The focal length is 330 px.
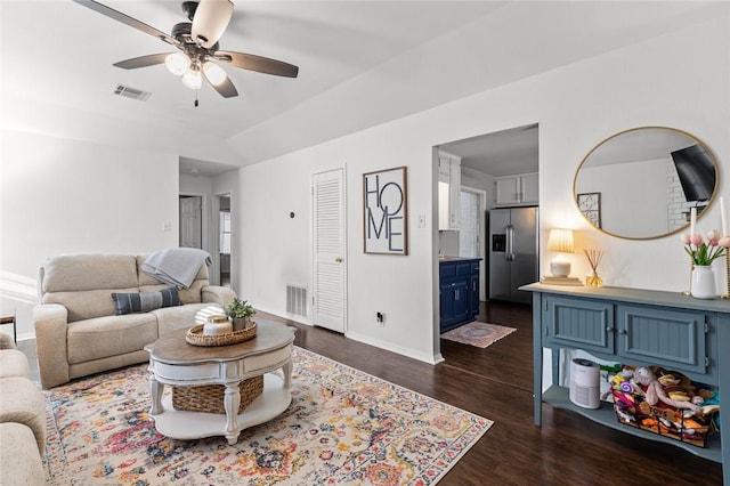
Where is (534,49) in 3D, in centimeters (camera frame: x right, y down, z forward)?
(119, -136, 234)

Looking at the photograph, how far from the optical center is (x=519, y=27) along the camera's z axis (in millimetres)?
2234

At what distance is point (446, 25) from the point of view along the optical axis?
2.33 metres

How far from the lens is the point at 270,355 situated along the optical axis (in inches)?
82.5

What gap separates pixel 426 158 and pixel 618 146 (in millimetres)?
1562

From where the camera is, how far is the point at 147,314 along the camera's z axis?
3225 mm

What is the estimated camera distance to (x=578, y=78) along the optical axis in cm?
235

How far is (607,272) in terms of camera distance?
88.6 inches

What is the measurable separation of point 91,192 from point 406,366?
15.0 ft

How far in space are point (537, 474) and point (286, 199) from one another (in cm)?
431

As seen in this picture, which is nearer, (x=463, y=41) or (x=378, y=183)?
(x=463, y=41)

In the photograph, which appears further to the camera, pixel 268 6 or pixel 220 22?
pixel 268 6

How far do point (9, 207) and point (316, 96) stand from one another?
3806mm

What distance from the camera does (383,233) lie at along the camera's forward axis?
12.1 feet

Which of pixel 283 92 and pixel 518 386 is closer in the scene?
pixel 518 386

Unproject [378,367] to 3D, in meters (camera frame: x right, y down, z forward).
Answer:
(0.12, 1.17, 3.12)

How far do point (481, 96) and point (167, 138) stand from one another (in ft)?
13.6

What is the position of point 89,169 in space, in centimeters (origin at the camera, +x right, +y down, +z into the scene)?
(-361, -96, 436)

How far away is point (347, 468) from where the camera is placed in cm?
176

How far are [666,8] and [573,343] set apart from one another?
2.00 meters

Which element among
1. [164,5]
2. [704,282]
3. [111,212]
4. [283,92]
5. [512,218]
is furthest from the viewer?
[512,218]

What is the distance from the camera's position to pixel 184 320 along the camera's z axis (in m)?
3.34

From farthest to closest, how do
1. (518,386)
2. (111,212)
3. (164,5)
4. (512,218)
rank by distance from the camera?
(512,218) → (111,212) → (518,386) → (164,5)
